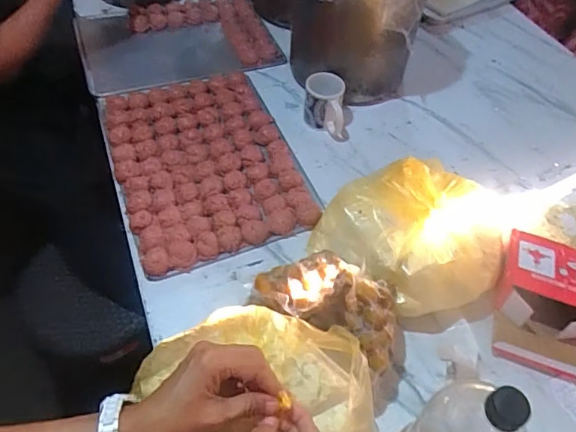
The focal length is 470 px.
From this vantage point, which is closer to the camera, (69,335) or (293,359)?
(293,359)

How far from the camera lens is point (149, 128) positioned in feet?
3.062

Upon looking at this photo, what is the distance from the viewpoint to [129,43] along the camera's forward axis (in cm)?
109.5

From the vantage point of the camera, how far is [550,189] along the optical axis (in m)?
0.943

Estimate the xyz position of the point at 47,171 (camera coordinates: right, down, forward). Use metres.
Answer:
(-0.525, -0.101, 1.068)

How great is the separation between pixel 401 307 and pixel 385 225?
124mm

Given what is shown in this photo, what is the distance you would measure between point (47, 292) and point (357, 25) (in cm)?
81.7

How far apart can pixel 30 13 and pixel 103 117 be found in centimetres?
22.9

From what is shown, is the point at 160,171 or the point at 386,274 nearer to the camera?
the point at 386,274

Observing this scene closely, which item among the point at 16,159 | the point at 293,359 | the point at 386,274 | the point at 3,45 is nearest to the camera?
the point at 293,359

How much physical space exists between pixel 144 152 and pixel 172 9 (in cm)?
46.6

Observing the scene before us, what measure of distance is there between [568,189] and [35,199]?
1.151 m

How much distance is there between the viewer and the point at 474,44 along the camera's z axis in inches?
45.77

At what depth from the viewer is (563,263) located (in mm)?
721

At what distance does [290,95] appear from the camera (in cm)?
104.4

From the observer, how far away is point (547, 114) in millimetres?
1069

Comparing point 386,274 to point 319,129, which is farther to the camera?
point 319,129

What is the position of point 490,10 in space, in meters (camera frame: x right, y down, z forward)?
(0.567, -0.577, 1.255)

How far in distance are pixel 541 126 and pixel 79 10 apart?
112.4cm

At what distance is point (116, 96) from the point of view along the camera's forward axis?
972mm

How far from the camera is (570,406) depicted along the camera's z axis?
2.235ft

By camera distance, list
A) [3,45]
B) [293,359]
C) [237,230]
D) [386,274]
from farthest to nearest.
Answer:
[3,45], [237,230], [386,274], [293,359]

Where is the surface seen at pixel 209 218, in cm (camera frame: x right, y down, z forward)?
(-13.3, 0.3, 82.3)
